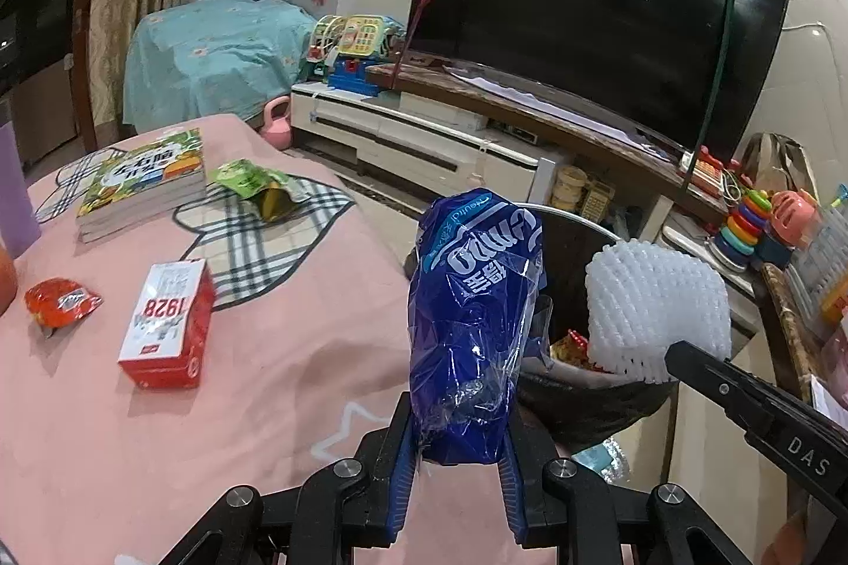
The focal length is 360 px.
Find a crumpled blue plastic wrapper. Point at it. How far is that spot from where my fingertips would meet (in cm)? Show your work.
Where the fingertips would meet: at (452, 404), depth ~ 13.1 cm
Crumpled blue plastic wrapper: at (474, 323), depth ~ 10.7 cm
Ahead = object depth - fingertip depth = 10.7 - 13.1 = -2.4 cm
Right of the fingertips ~ 0.7 cm
Down from the fingertips ~ -3.1 cm
Total distance = sqrt(ahead**2 + right**2 + down**2) = sqrt((-2.4)**2 + 0.7**2 + (-3.1)**2) = 4.0 cm
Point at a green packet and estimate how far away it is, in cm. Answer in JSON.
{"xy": [256, 185], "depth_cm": 26.9}
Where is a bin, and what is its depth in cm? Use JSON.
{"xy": [588, 405], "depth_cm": 19.3}
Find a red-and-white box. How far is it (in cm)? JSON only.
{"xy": [168, 332], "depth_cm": 16.0}
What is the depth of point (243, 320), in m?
0.21
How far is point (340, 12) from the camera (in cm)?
123.6
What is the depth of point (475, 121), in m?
1.05
